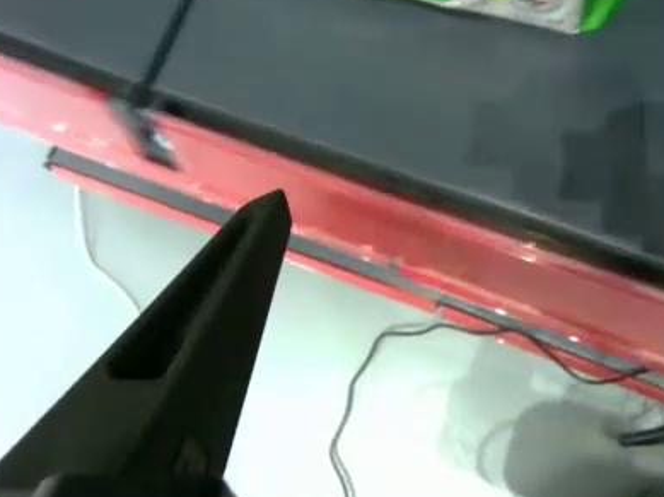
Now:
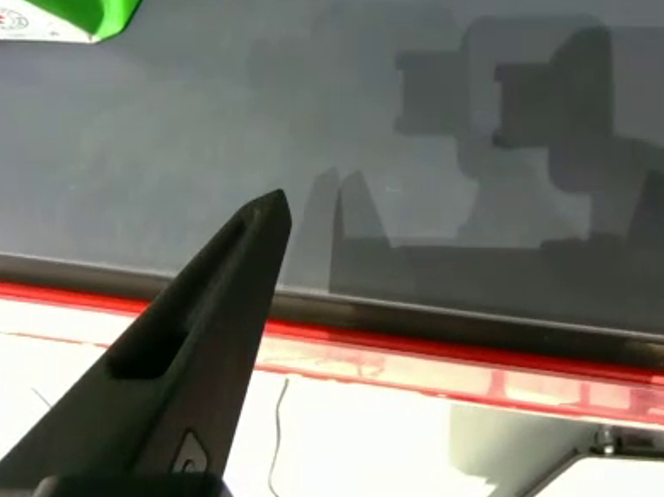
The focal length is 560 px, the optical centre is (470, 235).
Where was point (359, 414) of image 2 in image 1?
[430, 407]
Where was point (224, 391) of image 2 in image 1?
on the gripper
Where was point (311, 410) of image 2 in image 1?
[385, 392]
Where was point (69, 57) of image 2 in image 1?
[548, 44]
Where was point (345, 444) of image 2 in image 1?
[409, 433]
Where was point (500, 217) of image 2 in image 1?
out of view
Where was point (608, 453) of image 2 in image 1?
out of view
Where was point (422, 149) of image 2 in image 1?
out of view
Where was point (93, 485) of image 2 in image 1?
on the gripper
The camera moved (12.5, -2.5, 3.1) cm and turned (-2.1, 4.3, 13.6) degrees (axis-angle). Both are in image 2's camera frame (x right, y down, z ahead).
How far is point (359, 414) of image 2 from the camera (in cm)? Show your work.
Same point in image 1: (430, 407)
Lens distortion: small
Corrected for the turn = (430, 407) rotated by (2.1, -4.3, -13.6) degrees = (428, 395)
Shift in x = 428 - 359 = 69 px
Pixels from centre = 428 - 470 = -42 px
Depth = (focal length * move right - pixels from centre * move ahead) / shift = (560 * 12.5 - (-42) * 3.1) / 69 = (7000 - (-130.2)) / 69 = 7130.2 / 69 = 103.3 cm
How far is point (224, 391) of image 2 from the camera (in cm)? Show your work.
Same point in image 1: it moves with the camera, so can't triangulate
Depth ≈ 9.3 cm
